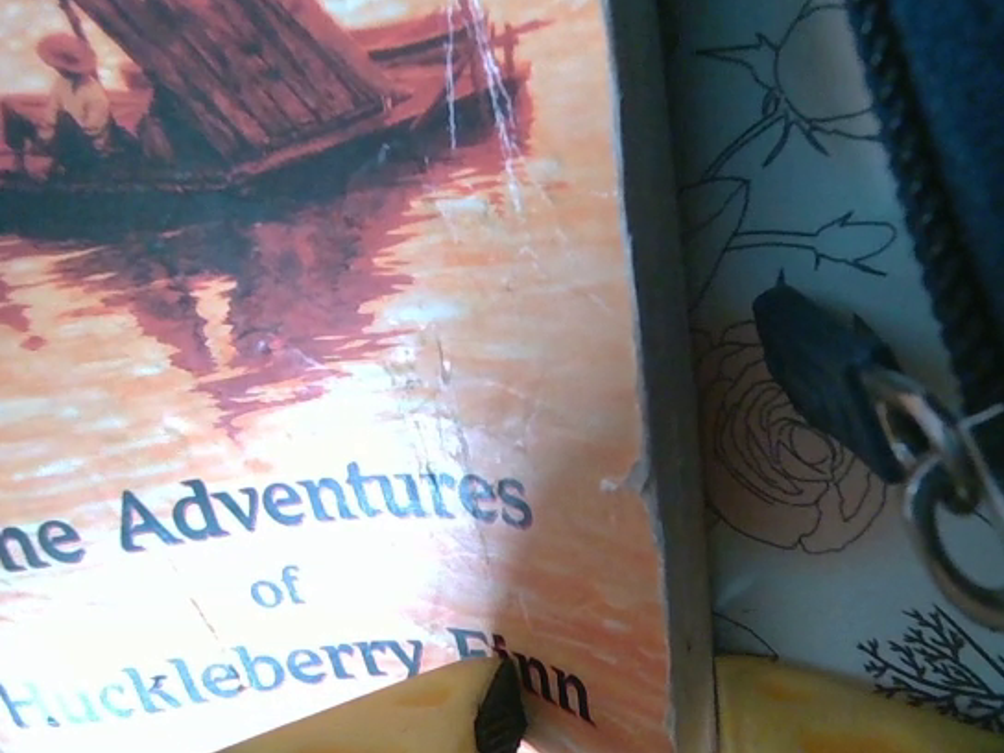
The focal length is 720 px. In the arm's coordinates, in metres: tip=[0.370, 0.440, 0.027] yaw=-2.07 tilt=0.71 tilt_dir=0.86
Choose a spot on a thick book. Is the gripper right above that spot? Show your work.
Thick book: at (346, 384)
Where the gripper would land: (605, 687)
Error right in the picture ≈ -0.026 m
Error up in the picture ≈ 0.039 m
Picture right, in the arm's axes = (cos(yaw), sin(yaw)) = (cos(-2.07), sin(-2.07)) = (-0.479, -0.878)
Picture up, in the arm's axes = (-sin(yaw), cos(yaw)) = (0.878, -0.479)
Move = error right · picture right + error up · picture up = -0.026 · (-0.479, -0.878) + 0.039 · (0.878, -0.479) = (0.047, 0.004) m
Target = tip + move = (0.370, 0.440) + (0.047, 0.004) = (0.417, 0.444) m
Length of the move = √(0.047² + 0.004²) = 0.047 m
Lined up (within 0.02 m)? 0.047 ≥ 0.02, so no
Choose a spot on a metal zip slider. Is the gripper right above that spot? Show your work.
Metal zip slider: at (842, 377)
Where the gripper would land: (605, 687)
Error right in the picture ≈ 0.026 m
Error up in the picture ≈ 0.044 m
Picture right, in the arm's axes = (cos(yaw), sin(yaw)) = (cos(-2.07), sin(-2.07)) = (-0.479, -0.878)
Picture up, in the arm's axes = (-sin(yaw), cos(yaw)) = (0.878, -0.479)
Move = error right · picture right + error up · picture up = 0.026 · (-0.479, -0.878) + 0.044 · (0.878, -0.479) = (0.026, -0.044) m
Target = tip + move = (0.370, 0.440) + (0.026, -0.044) = (0.396, 0.396) m
Length of the move = √(0.026² + (-0.044)²) = 0.051 m
Lined up (within 0.02 m)? 0.051 ≥ 0.02, so no
